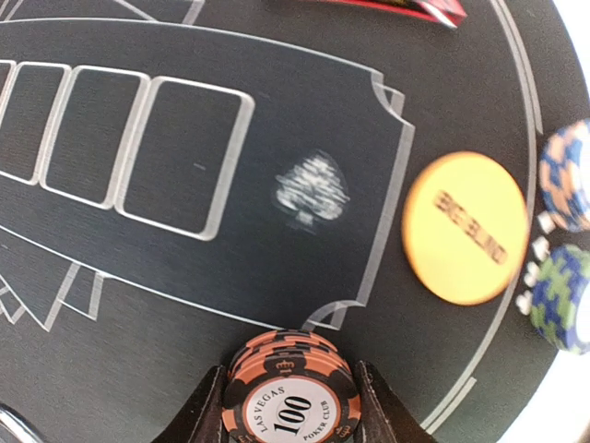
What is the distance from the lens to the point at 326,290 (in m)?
0.09

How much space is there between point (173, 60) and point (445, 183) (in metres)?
0.10

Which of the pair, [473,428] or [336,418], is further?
[473,428]

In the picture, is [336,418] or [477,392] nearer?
[336,418]

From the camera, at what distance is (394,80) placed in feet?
0.30

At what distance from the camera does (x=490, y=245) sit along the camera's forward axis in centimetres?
9.1

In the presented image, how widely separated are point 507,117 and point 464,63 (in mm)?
26

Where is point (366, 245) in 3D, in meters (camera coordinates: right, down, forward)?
(0.024, 0.008, 0.094)

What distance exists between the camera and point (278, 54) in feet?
0.30

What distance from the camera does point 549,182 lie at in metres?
0.09

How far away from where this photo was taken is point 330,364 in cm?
7.8

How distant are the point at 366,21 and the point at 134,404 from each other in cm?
15.8

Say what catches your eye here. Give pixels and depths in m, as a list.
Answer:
- mat (184,305): 0.093 m
- orange button (466,228): 0.091 m

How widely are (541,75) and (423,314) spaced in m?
0.11

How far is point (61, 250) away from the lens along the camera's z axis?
9.1 centimetres

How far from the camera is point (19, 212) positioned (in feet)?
0.30

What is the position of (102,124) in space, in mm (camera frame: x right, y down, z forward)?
(-61, -31, 90)
